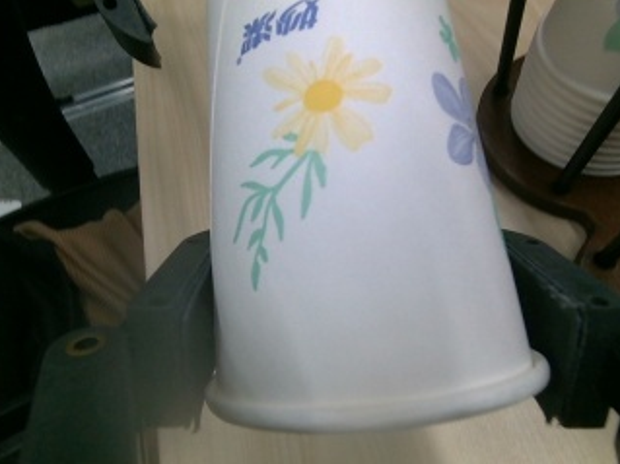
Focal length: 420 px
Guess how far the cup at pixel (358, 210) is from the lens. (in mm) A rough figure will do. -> 54 millimeters
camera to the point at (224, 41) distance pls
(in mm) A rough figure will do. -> 67 millimeters
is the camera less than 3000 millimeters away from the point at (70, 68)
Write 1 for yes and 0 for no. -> 1
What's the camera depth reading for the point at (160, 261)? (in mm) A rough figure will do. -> 216 millimeters
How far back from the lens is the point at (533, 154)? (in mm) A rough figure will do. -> 199 millimeters
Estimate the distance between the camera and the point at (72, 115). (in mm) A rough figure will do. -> 1269 millimeters
